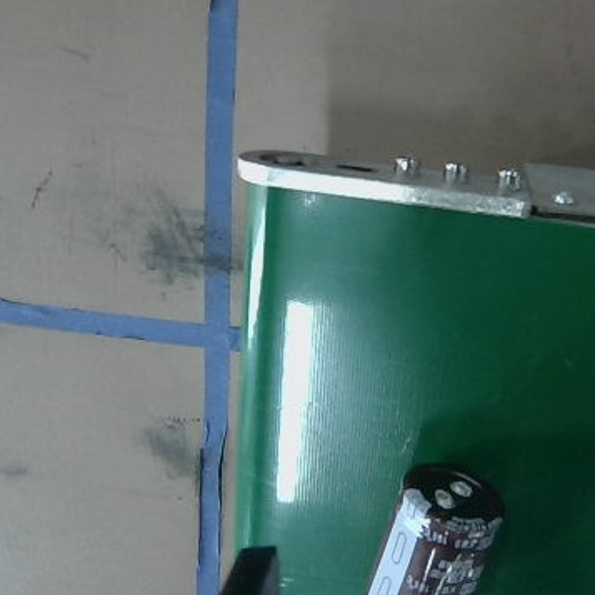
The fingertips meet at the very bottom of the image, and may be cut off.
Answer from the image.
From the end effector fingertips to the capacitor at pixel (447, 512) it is 5.7 centimeters.
